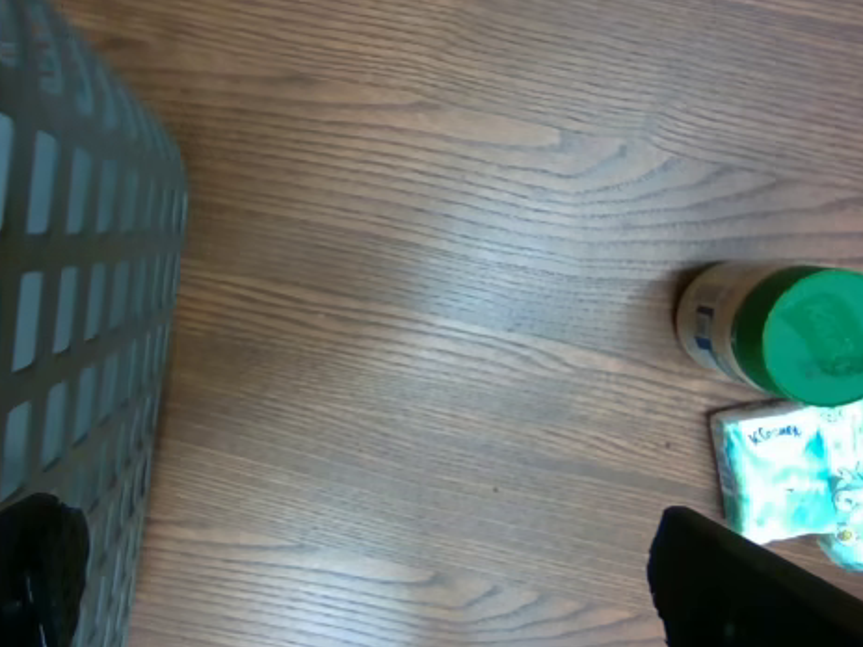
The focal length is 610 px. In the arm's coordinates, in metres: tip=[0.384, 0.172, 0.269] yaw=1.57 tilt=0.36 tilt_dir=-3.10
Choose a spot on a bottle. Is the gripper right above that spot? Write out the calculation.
Bottle: at (795, 326)
Going straight down, the gripper lands at: (367, 327)
Error right in the picture: about 0.199 m
Error up in the picture: about 0.013 m
Picture right, in the arm's axes = (cos(yaw), sin(yaw)) = (cos(1.57), sin(1.57)) = (0.001, 1.000)
Picture up, in the arm's axes = (-sin(yaw), cos(yaw)) = (-1.000, 0.001)
Move = error right * picture right + error up * picture up = 0.199 * (0.001, 1.000) + 0.013 * (-1.000, 0.001) = (-0.013, 0.199) m
Target = tip + move = (0.384, 0.172) + (-0.013, 0.199) = (0.371, 0.371) m
Distance to move = sqrt((-0.013)^2 + 0.199^2) = 0.199 m
Lined up (within 0.02 m)? 0.199 >= 0.02, so no
